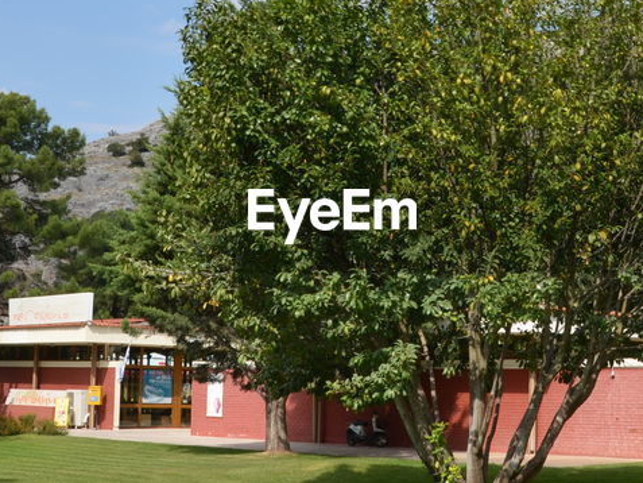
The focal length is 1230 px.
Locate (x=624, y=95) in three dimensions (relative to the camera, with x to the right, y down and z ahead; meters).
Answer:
(4.11, -1.99, 16.40)

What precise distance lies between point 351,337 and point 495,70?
4.04 m

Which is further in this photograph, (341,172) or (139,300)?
(139,300)

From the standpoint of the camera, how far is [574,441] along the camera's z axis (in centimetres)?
2955

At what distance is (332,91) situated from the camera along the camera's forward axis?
1594cm

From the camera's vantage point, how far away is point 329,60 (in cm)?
1660

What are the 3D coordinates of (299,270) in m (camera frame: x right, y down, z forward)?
(-0.26, 0.37, 16.16)

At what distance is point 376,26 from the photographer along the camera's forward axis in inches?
650

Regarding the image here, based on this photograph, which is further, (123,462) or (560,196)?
(123,462)

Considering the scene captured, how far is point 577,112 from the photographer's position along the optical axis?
1562 centimetres

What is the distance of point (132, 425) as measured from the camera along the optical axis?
150 feet

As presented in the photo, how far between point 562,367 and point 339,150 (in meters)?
4.72

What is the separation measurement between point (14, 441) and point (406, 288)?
2385 cm

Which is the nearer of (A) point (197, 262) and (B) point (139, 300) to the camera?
(A) point (197, 262)

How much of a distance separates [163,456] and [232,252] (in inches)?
560

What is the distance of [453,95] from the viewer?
613 inches

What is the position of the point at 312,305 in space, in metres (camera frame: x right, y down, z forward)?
(-0.10, 0.80, 15.57)

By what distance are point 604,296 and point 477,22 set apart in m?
4.35

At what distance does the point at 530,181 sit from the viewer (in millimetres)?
16101

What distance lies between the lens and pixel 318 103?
644 inches

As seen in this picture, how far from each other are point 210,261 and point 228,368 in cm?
1310
